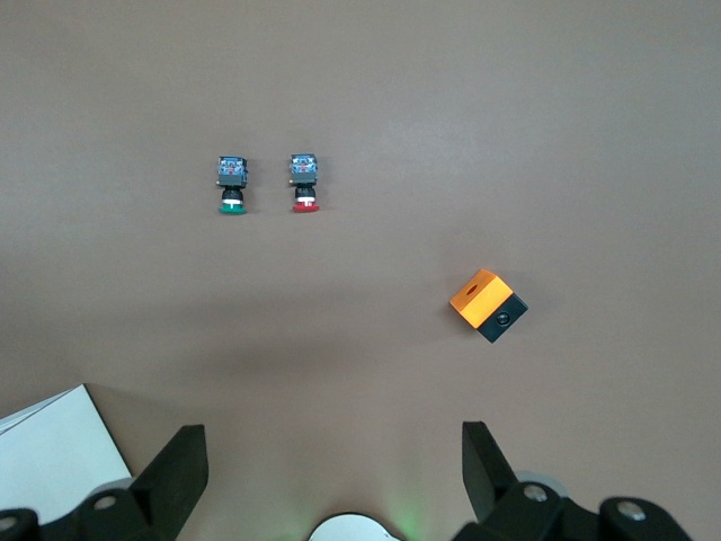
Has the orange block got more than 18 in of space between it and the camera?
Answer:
Yes.
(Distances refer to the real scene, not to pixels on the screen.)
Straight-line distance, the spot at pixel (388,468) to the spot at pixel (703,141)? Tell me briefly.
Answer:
Somewhere around 27.1 in.
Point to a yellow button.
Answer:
I can't answer that: there isn't a yellow button in the photo.
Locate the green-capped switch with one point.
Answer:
(232,185)
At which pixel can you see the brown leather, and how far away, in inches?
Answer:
I'd need a view that shows the brown leather, and this one doesn't.
